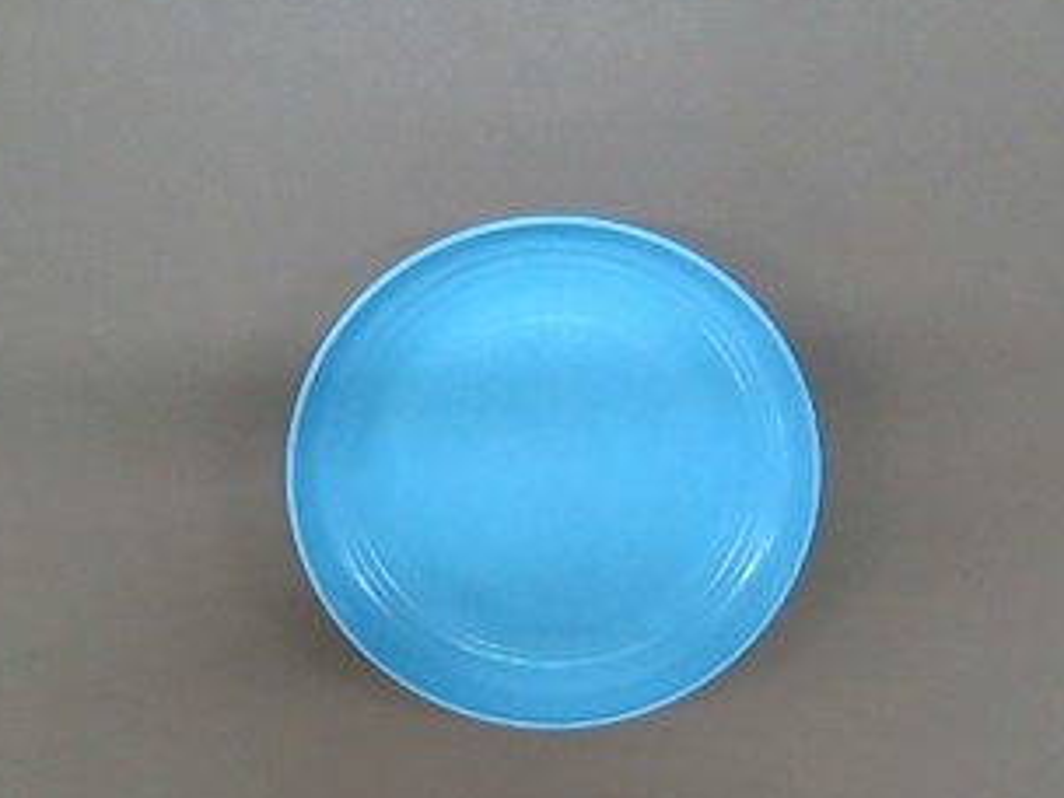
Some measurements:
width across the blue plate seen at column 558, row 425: 20 cm.
